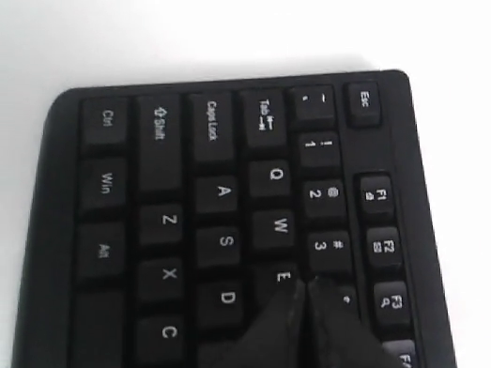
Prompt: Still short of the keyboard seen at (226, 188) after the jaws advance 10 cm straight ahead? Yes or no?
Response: no

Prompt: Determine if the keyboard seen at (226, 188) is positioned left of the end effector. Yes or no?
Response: yes

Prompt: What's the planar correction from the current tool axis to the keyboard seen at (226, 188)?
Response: 2.7 cm left, then 2.3 cm up

